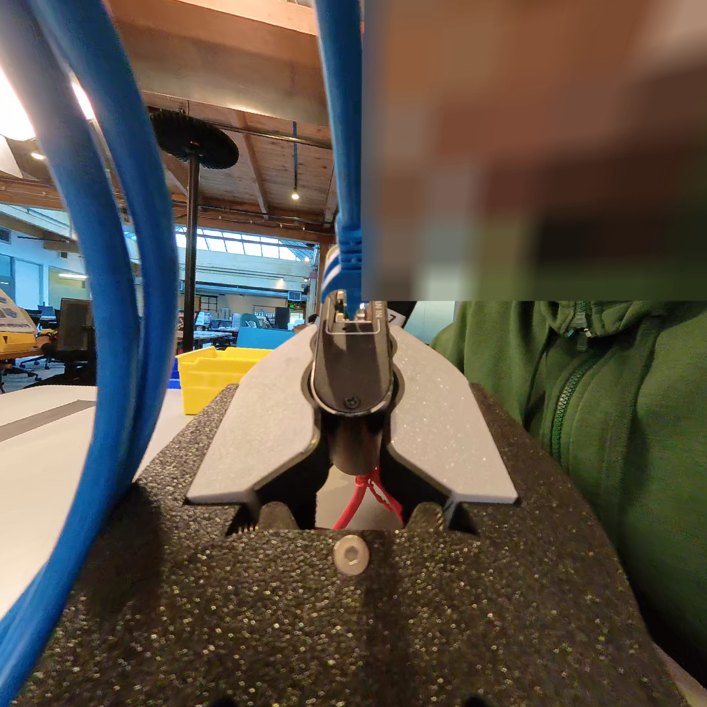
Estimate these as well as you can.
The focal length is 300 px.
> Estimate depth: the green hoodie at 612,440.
roughly 21.5 cm
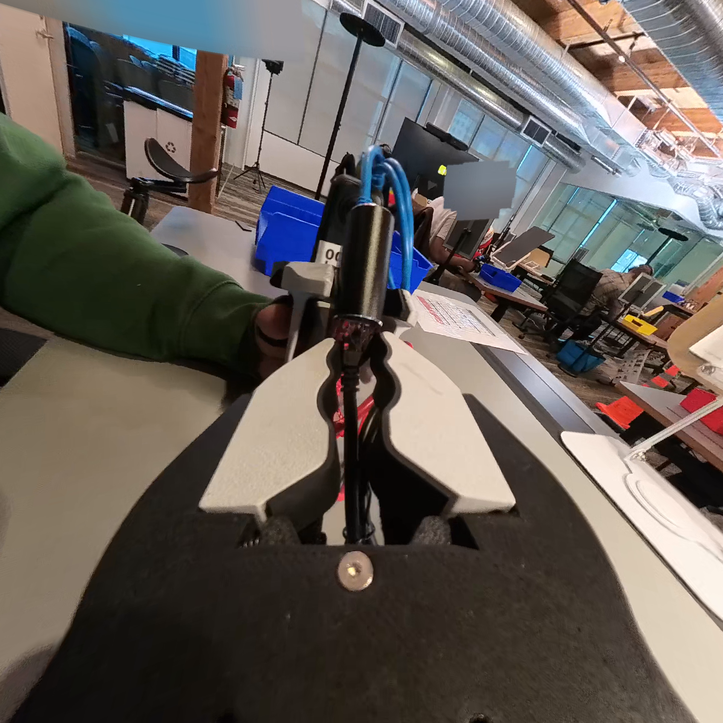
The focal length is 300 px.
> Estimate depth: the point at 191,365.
roughly 28.2 cm
